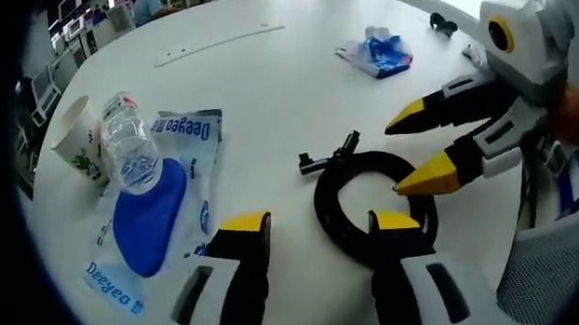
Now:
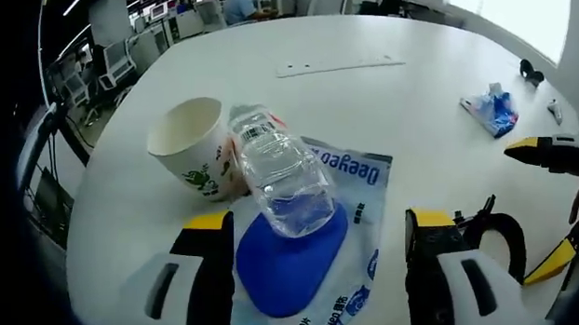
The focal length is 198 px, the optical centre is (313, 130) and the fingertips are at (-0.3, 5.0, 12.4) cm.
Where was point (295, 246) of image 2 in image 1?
[147, 206]
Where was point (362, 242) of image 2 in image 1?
[197, 195]
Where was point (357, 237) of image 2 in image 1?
[194, 191]
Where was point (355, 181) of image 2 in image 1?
[191, 139]
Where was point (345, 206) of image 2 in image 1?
[183, 164]
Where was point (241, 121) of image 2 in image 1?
[106, 108]
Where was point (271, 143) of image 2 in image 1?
[116, 118]
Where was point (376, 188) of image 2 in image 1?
[208, 142]
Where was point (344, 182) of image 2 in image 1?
[183, 142]
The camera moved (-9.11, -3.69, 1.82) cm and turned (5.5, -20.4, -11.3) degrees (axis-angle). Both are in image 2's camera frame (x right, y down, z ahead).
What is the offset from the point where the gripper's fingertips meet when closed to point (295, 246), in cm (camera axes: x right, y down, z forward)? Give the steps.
Same point in image 1: (147, 206)
Lens distortion: too large to triangulate
Depth by eye ~ 13.1 cm
Right of the camera ~ -1.4 cm
Down from the camera ~ 8.8 cm
Offset = (right, down, depth) - fingertips = (-1.4, 8.8, 13.1) - (-0.3, 5.0, 12.4) = (-1.1, 3.8, 0.7) cm
Between the fingers? no
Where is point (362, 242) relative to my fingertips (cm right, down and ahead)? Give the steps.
Same point in image 1: (197, 195)
Lens distortion: too large to triangulate
Depth by eye ~ 13.6 cm
Right of the camera ~ 3.9 cm
Down from the camera ~ 9.0 cm
Offset = (right, down, depth) - fingertips = (3.9, 9.0, 13.6) - (-0.3, 5.0, 12.4) = (4.2, 4.0, 1.2) cm
Between the fingers? no
